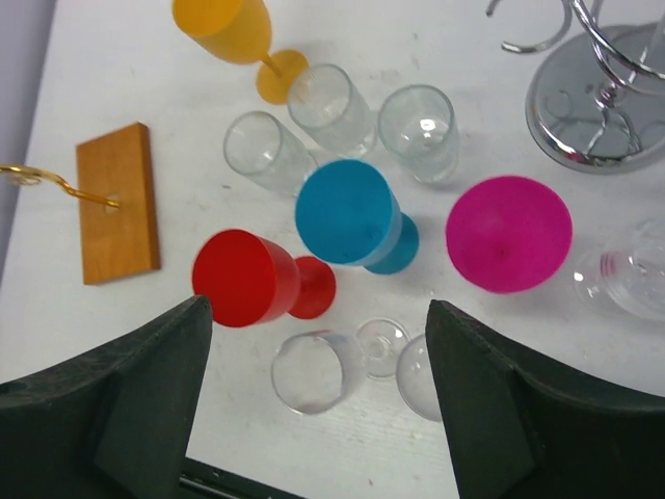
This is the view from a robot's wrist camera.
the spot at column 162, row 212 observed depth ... 0.62 m
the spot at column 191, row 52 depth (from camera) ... 0.64 m
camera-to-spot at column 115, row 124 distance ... 0.67 m
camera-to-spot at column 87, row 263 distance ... 0.63 m
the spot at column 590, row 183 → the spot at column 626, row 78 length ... 0.11 m
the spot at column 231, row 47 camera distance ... 0.45 m
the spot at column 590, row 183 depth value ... 0.45 m
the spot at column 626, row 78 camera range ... 0.44 m
